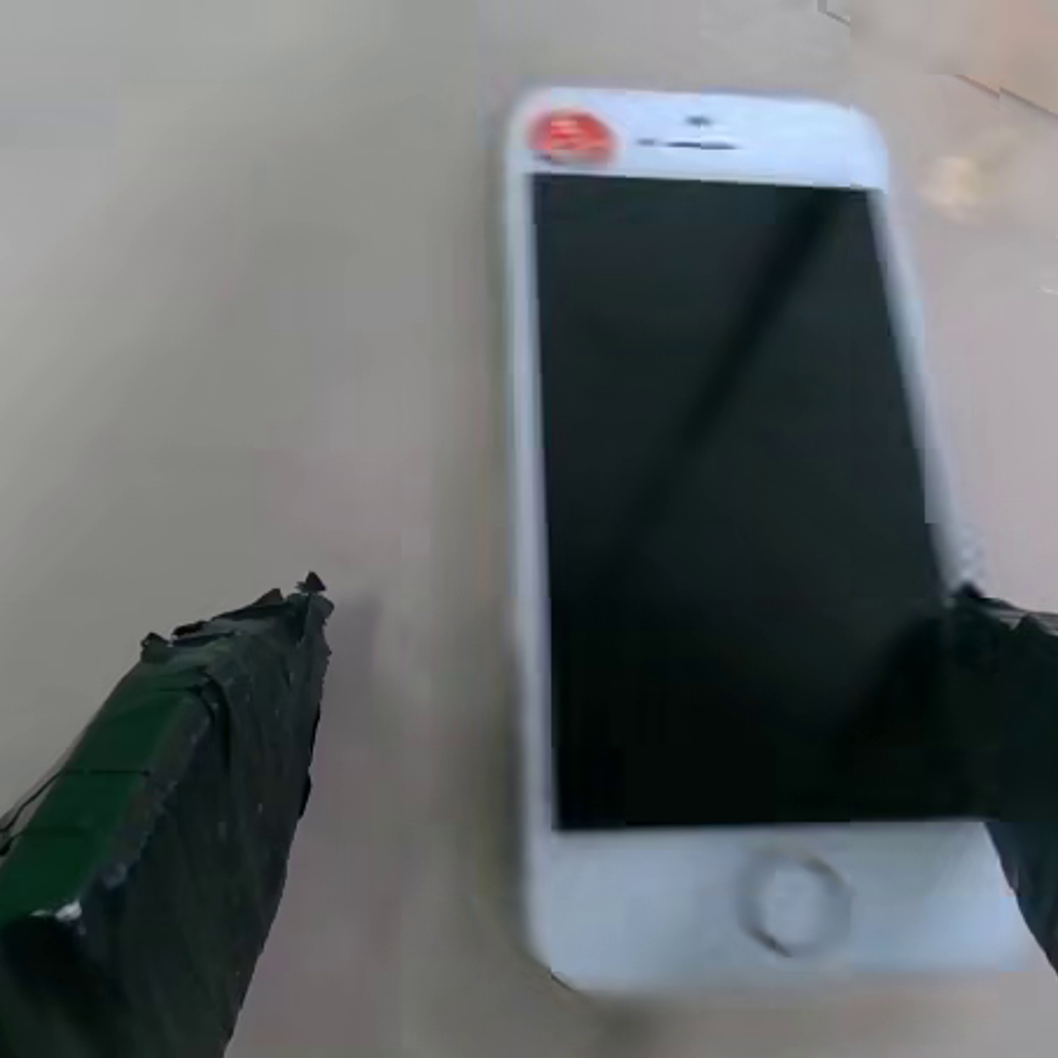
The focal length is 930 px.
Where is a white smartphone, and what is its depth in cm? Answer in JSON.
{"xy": [802, 816], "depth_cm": 9.4}
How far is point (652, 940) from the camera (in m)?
0.09
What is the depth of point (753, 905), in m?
0.09
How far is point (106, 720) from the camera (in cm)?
6.8
